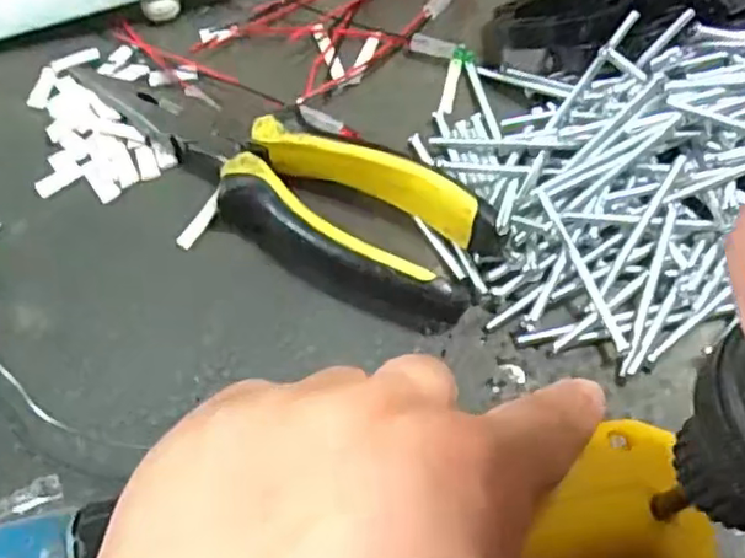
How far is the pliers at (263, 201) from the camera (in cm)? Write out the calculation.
Edge pixels: (72, 70), (500, 253)
Real size across the line of sight ~ 17.0 cm
Size in the image = sqrt((500 - 72)**2 + (253 - 70)**2) = 465 px
Focal length ~ 790 px
Distance from the camera = focal length * real size / size in the image = 790 * 17.0 / 465 = 28.9 cm
